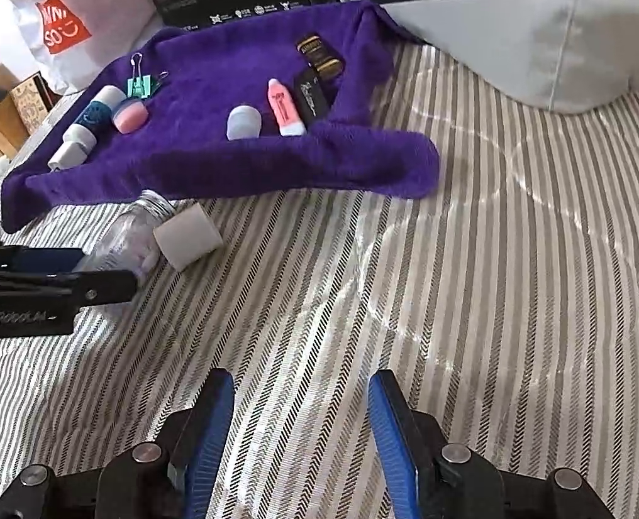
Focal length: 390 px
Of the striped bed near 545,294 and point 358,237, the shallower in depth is the striped bed near 545,294.
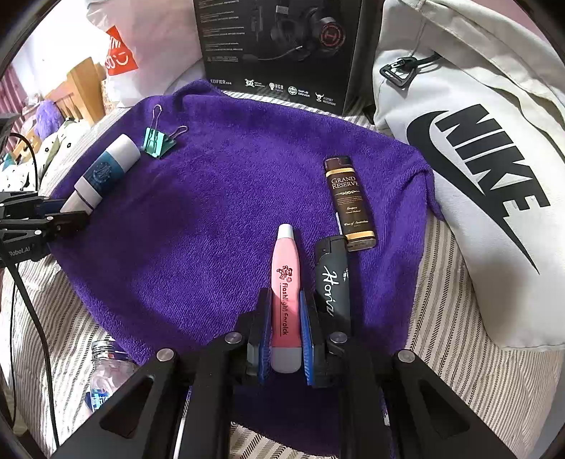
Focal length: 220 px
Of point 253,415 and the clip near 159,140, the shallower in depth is point 253,415.
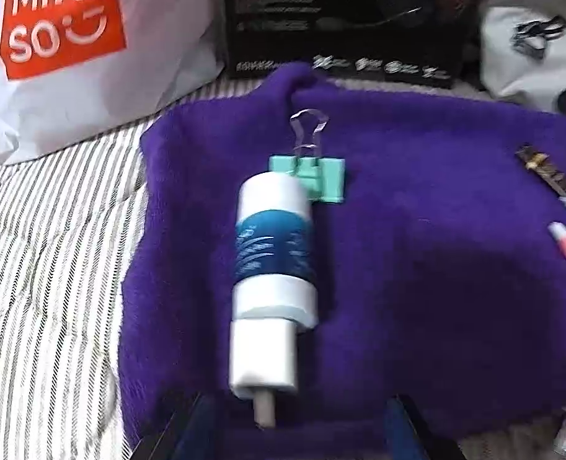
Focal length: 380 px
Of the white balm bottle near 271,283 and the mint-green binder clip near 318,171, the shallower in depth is the white balm bottle.
